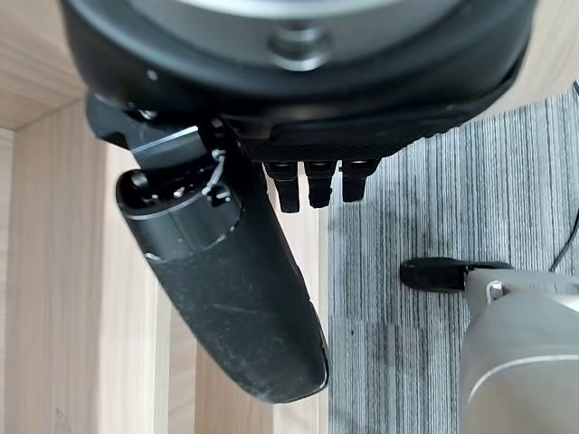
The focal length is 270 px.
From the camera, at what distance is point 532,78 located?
1.282 ft

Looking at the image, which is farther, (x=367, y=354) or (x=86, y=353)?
(x=367, y=354)

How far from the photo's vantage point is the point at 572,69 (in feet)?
1.220

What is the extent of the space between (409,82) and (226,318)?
0.066 meters

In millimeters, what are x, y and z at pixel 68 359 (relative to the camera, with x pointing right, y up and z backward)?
(-242, -144, -300)

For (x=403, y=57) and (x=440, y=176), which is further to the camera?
(x=440, y=176)

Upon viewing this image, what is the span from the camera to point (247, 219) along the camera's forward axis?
0.216 ft

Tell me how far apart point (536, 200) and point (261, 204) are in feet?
2.132

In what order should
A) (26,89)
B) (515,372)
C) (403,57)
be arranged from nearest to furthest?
(403,57) → (515,372) → (26,89)

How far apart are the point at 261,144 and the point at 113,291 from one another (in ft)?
0.904

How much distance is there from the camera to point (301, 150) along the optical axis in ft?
0.243

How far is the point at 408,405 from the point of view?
22.85 inches

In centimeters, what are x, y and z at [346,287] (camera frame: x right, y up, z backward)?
(13.6, -14.1, -64.7)

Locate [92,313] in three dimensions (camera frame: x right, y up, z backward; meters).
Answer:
(-0.203, -0.089, -0.285)

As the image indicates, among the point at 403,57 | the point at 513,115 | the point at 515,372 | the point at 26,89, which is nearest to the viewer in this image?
the point at 403,57

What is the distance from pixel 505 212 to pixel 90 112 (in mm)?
661

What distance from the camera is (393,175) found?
0.620 meters

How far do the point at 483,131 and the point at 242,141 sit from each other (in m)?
0.655

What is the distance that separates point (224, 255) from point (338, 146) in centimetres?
4.0

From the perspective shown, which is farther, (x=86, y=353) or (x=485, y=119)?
(x=485, y=119)

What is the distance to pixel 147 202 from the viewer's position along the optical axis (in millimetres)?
64

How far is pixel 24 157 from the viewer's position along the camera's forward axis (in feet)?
1.186

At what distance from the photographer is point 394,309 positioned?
600 mm
